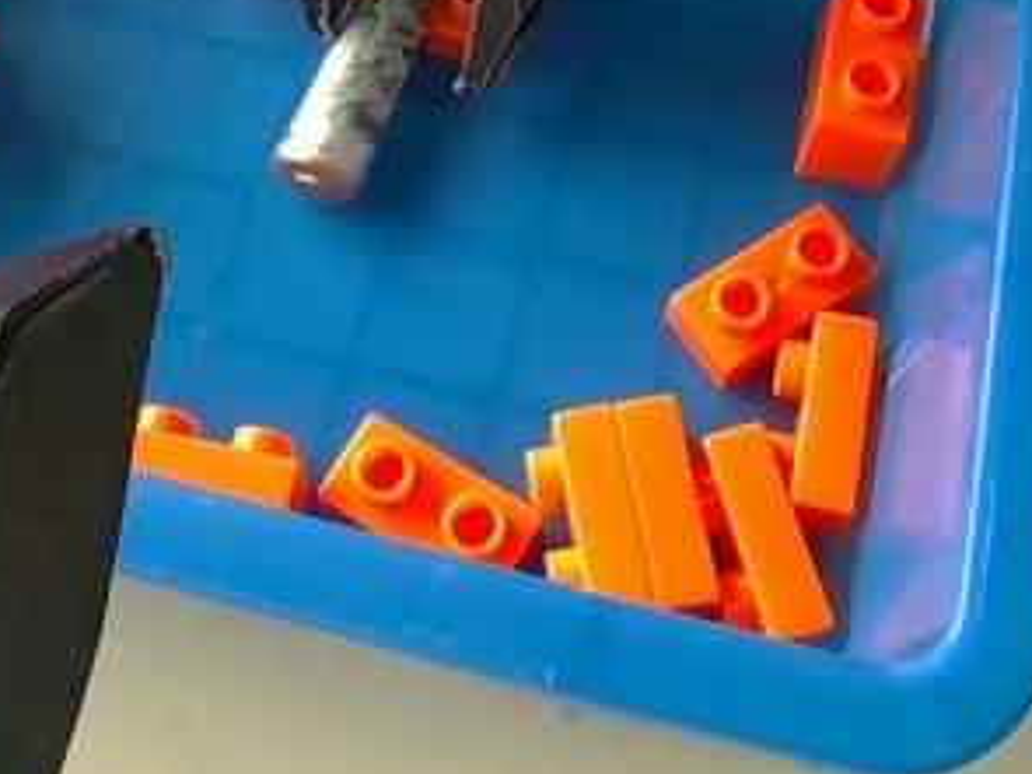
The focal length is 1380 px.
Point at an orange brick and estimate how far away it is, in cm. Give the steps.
Location: (806, 267)
Edges: (689, 350), (849, 231)
Size in pixels = sqrt((849 - 689)**2 + (350 - 231)**2) = 199 px
Actual size ~ 3.0 cm
Depth = focal length * actual size / size in pixels = 1380 * 3.0 / 199 = 20.8 cm
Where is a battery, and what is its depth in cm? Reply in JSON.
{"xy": [330, 138], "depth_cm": 21.8}
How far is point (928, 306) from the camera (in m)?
0.19
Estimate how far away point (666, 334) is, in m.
0.21
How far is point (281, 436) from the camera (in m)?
0.20
